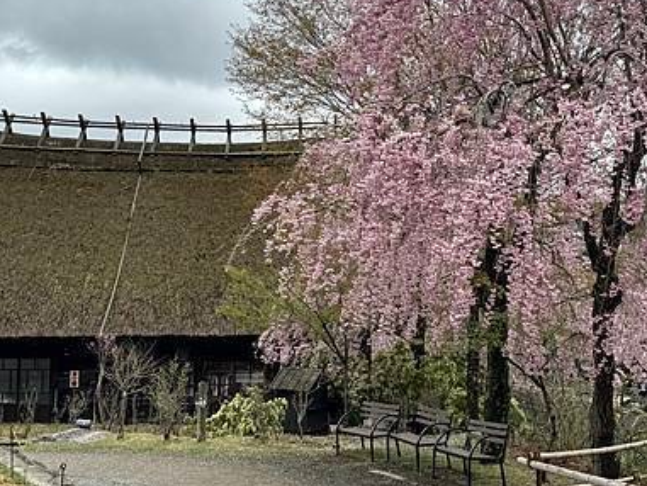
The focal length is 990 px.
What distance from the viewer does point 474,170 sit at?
368 inches

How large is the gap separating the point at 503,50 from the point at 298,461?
6373mm

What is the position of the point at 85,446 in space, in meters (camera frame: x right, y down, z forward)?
(-3.89, 3.32, 16.57)

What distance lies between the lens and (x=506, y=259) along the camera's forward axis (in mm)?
10447

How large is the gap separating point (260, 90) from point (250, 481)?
33.0ft

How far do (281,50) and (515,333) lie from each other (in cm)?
912

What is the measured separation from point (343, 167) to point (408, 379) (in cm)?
424

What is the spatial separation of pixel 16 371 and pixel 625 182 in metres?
18.3

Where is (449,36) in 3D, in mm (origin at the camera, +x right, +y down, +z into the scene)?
(1453, -2386, 11264)

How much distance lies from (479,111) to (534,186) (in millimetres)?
1045

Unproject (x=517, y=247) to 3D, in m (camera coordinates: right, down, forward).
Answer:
(1.84, 0.04, 9.33)

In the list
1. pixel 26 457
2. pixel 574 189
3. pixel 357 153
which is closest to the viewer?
pixel 574 189

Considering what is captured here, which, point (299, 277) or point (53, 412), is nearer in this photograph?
point (299, 277)

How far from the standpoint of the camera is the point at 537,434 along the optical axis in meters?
15.2

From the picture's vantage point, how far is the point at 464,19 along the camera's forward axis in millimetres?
10900

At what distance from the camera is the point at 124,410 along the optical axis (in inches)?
825

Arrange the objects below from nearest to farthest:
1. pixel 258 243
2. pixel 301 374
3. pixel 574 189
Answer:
pixel 574 189 → pixel 301 374 → pixel 258 243

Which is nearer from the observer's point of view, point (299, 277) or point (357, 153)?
point (357, 153)

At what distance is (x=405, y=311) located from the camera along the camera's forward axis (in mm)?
12287

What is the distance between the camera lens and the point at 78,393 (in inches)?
920

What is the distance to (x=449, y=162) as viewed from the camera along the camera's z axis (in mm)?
9404

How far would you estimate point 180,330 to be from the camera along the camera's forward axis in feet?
75.7
